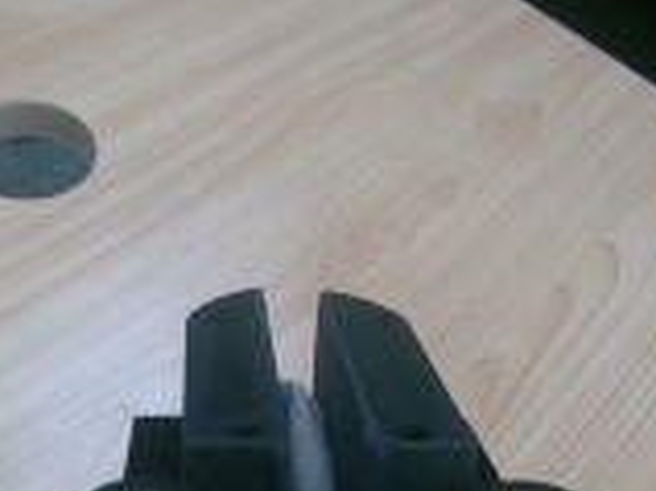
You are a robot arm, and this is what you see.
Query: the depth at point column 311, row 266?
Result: 30.9 cm
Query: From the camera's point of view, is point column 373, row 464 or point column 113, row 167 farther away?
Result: Point column 113, row 167
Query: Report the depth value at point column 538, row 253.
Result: 34.0 cm
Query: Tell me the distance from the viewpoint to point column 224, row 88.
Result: 35.8 cm
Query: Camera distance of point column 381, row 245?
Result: 32.3 cm
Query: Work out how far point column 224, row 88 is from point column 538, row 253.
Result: 13.5 cm
